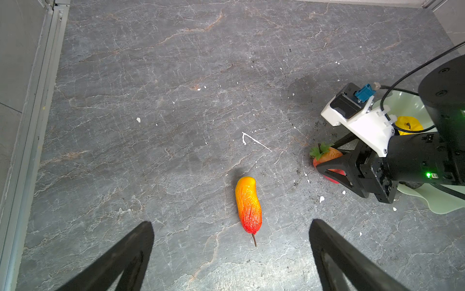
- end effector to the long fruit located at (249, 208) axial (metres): 0.120
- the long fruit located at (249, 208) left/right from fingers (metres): 0.028 to the right
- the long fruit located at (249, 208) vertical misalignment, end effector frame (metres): 0.114 down
